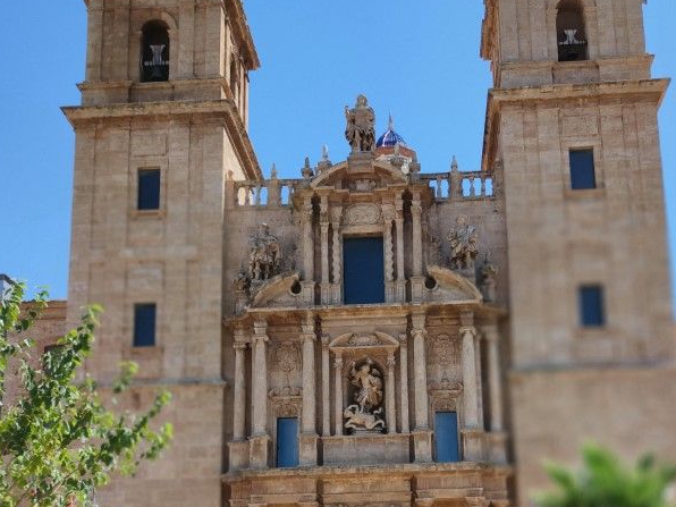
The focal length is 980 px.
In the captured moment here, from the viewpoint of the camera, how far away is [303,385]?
38.7ft

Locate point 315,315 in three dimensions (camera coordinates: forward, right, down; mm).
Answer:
(11529, -258, 737)

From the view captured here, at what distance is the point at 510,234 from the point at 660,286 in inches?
27.3

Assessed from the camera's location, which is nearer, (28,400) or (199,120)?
(28,400)

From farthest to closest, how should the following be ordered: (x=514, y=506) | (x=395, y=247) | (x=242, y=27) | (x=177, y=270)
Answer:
(x=242, y=27)
(x=177, y=270)
(x=395, y=247)
(x=514, y=506)

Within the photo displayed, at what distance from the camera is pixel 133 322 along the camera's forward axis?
13.6 meters

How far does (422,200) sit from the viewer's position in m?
10.5

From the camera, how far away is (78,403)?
1056 centimetres

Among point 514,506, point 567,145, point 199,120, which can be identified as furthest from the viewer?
point 199,120

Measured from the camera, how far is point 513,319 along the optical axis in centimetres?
412

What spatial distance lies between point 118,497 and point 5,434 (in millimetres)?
8476

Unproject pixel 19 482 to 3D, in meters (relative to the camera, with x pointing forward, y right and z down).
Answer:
(9.36, -3.06, 2.20)

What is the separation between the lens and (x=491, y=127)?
9972 millimetres

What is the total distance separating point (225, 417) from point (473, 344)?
9.69 m

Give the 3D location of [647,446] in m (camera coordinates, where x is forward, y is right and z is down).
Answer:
(3.59, 1.16, 0.72)

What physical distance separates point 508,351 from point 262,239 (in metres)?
9.53

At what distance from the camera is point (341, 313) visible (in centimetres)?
1125

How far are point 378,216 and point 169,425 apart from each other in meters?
3.32

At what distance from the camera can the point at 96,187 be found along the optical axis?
13.9 m

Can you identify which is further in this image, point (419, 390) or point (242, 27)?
point (242, 27)

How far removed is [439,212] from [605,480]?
626 cm

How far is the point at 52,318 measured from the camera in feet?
95.9
